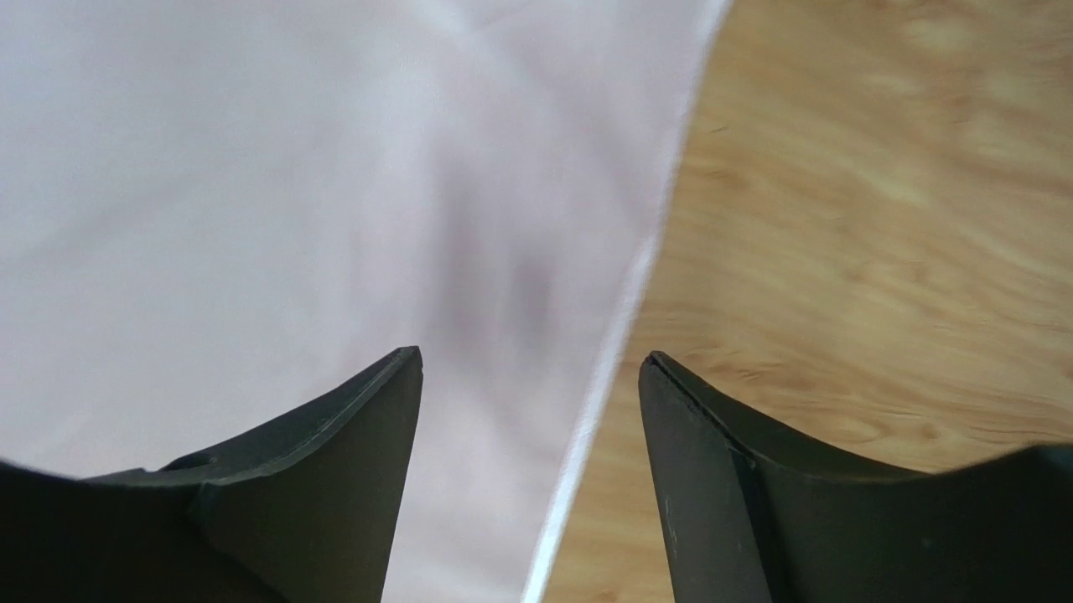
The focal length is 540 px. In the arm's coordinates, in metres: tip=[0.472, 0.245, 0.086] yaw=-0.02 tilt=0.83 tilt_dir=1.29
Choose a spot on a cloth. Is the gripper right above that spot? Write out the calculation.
Cloth: pixel (325, 181)
Going straight down, the gripper lands at: (485, 329)
Gap right in the picture ≈ -0.057 m
Gap up in the picture ≈ 0.056 m
Picture right, in the arm's axes = (cos(yaw), sin(yaw)) = (cos(-0.02), sin(-0.02)) = (1.000, -0.020)
Picture up, in the arm's axes = (-sin(yaw), cos(yaw)) = (0.020, 1.000)
Move = gap right * picture right + gap up * picture up = -0.057 * (1.000, -0.020) + 0.056 * (0.020, 1.000) = (-0.056, 0.057) m
Goal = tip + move = (0.472, 0.245) + (-0.056, 0.057) = (0.416, 0.302) m
Distance to move = sqrt((-0.056)^2 + 0.057^2) = 0.080 m
Lined up (within 0.02 m)? 0.080 >= 0.02, so no
